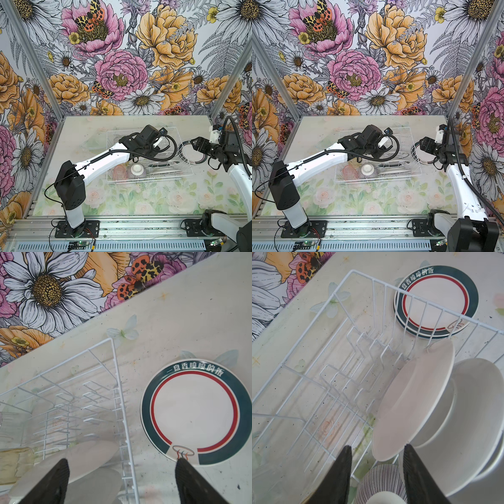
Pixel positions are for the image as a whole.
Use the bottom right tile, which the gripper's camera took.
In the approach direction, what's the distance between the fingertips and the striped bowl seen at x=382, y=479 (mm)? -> 59mm.
